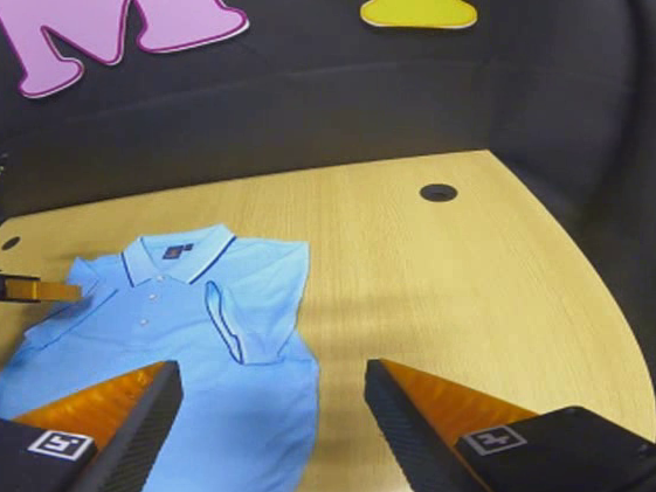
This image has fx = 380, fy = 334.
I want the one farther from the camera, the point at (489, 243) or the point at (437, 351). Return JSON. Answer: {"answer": "point at (489, 243)"}
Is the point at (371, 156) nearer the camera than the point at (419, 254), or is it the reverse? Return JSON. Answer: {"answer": "point at (419, 254)"}
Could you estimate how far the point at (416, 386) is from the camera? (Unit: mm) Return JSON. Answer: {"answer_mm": 132}
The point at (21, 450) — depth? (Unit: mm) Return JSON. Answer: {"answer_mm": 56}
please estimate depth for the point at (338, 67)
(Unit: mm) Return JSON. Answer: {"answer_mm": 522}
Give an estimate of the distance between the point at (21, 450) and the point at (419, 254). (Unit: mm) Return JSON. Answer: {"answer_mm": 476}
